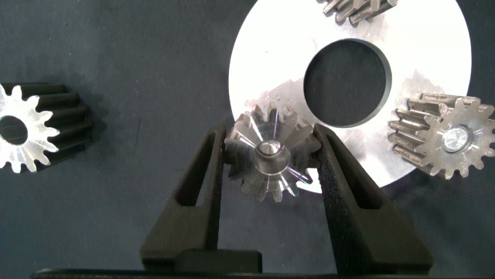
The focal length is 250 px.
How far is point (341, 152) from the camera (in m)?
0.100
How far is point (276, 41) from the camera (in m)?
0.139
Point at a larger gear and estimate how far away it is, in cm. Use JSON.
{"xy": [45, 126], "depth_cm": 13.0}
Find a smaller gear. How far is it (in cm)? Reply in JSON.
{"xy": [444, 136], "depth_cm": 12.2}
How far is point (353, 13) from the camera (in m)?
0.134
